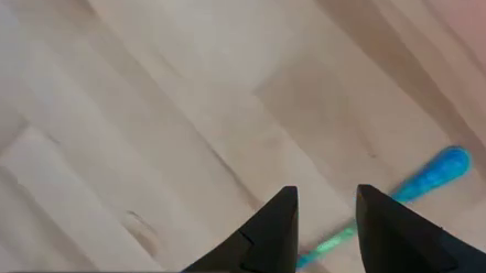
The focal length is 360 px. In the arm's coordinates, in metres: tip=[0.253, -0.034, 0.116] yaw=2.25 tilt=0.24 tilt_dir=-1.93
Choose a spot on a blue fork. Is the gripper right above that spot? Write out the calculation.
Blue fork: at (432, 175)
Where the gripper would land: (336, 136)
Gap right in the image ≈ 0.062 m
Gap up in the image ≈ -0.024 m
Image right, in the arm's axes = (cos(yaw), sin(yaw)) = (cos(2.25), sin(2.25)) = (-0.628, 0.778)
Image up, in the arm's axes = (-sin(yaw), cos(yaw)) = (-0.778, -0.628)
Move = gap right × image right + gap up × image up = 0.062 × (-0.628, 0.778) + (-0.024) × (-0.778, -0.628) = (-0.020, 0.063) m
Target = tip + move = (0.253, -0.034) + (-0.020, 0.063) = (0.233, 0.029) m
Length of the move = √((-0.020)² + 0.063²) = 0.066 m
Lined up (within 0.02 m)? 0.066 ≥ 0.02, so no
